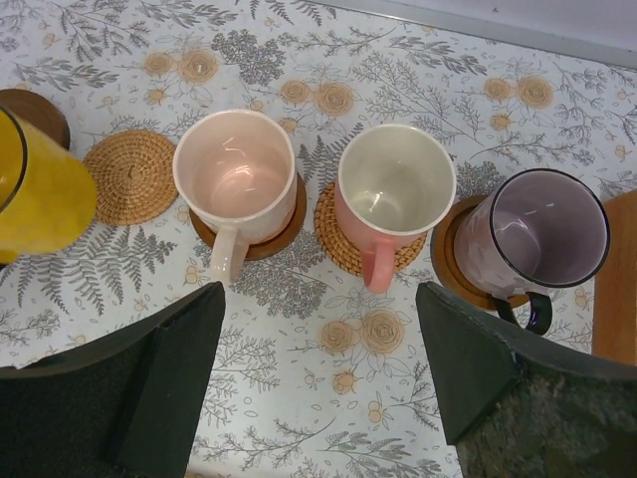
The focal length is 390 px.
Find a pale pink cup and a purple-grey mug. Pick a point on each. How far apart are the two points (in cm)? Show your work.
Pale pink cup: pixel (396, 173), depth ≈ 32.9 cm
Purple-grey mug: pixel (535, 238), depth ≈ 35.0 cm
Difference in the image plane ≈ 14.1 cm
Depth difference = 35.0 − 32.9 = 2.1 cm
Distance = √(difference in the image plane² + depth difference²) = √(14.1² + 2.1²) = 14.3 cm
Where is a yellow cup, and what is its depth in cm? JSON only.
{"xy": [47, 188], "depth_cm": 23.9}
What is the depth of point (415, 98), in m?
0.405
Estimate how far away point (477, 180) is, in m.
0.386
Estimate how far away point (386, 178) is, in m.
0.342
